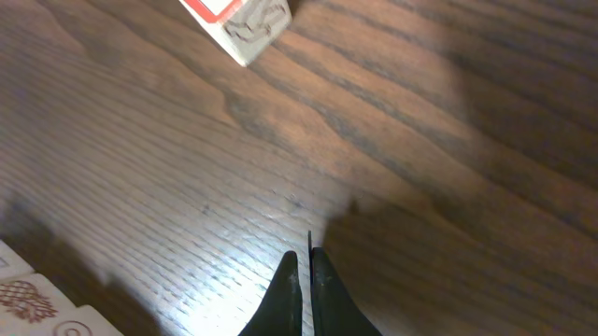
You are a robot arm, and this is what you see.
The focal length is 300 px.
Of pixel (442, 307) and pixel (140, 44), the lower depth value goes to pixel (442, 307).
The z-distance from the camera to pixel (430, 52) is 11.7 cm.
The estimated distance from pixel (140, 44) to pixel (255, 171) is 8.4 cm.
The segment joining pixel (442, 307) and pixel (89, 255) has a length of 14.7 cm.
